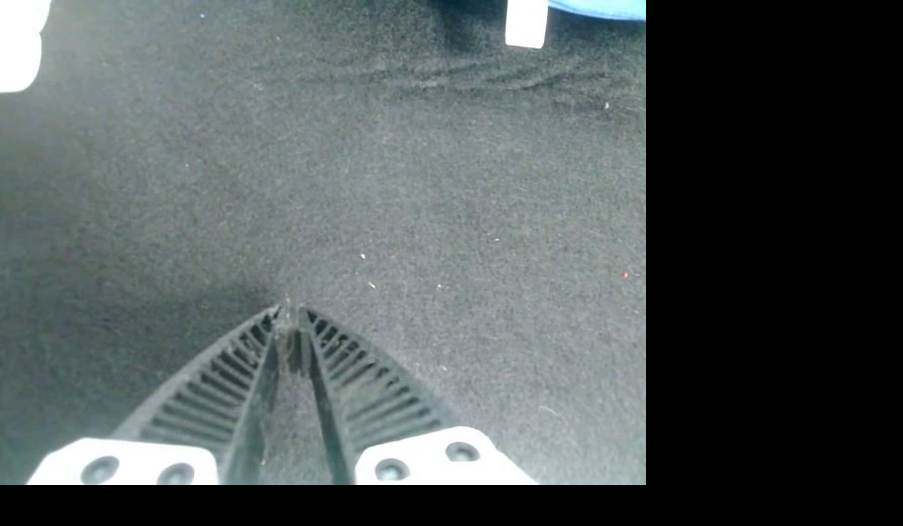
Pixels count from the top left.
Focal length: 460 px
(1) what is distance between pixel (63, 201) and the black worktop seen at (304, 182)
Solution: The distance separating pixel (63, 201) and the black worktop seen at (304, 182) is roughly 8.0 cm.
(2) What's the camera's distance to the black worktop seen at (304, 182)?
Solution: The camera is separated from the black worktop seen at (304, 182) by 16.3 cm.
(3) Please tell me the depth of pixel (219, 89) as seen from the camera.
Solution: Judging by eye, pixel (219, 89) is 16.5 cm from the camera.
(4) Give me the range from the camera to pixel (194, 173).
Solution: The camera sees pixel (194, 173) at a depth of 15.8 cm.
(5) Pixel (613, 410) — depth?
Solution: From the lens, pixel (613, 410) is about 16.2 cm away.
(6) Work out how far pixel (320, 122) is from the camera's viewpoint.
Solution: The estimated depth of pixel (320, 122) from the camera is 16.9 cm.
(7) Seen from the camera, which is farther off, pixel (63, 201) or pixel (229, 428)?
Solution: Seen from the camera, of pixel (63, 201) and pixel (229, 428) the further one is pixel (63, 201).
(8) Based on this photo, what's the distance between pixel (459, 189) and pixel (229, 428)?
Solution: The distance of pixel (459, 189) from pixel (229, 428) is about 12.2 cm.
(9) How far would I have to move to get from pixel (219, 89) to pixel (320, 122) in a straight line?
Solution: Pixel (219, 89) and pixel (320, 122) sit about 3.8 cm from each other.
